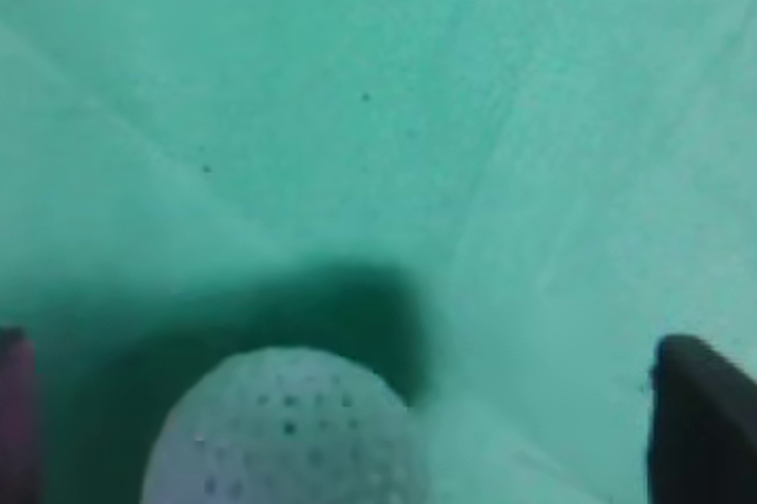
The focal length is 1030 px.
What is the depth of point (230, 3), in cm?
17.5
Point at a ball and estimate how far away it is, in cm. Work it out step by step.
Pixel: (279, 492)
Edge pixels: (142, 495), (429, 495)
Size in the image = 429 - 142 = 287 px
Actual size: about 4.2 cm
Depth = focal length * actual size / size in the image = 1030 * 4.2 / 287 = 15.1 cm
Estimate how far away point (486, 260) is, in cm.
17.5
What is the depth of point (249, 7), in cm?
17.5
